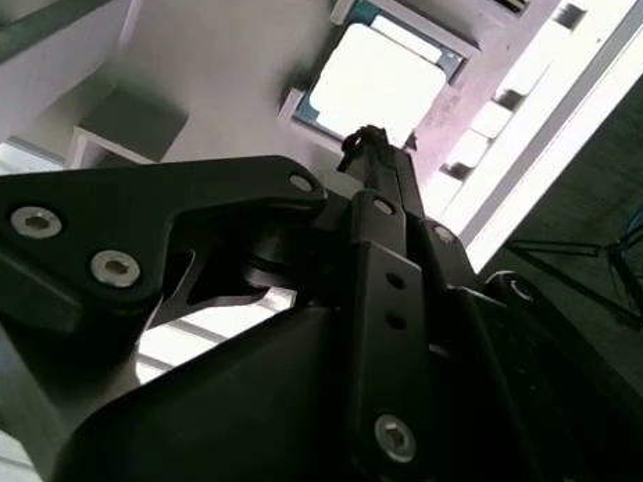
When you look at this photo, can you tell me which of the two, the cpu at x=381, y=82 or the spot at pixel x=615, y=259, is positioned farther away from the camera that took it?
the spot at pixel x=615, y=259
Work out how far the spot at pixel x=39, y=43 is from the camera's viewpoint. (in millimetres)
147 mm
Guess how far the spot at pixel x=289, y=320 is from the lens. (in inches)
3.5 in
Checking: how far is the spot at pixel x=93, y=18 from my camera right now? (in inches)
7.0 in
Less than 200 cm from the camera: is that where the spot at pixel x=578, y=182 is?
yes
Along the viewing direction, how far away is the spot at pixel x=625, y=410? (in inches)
3.8 in
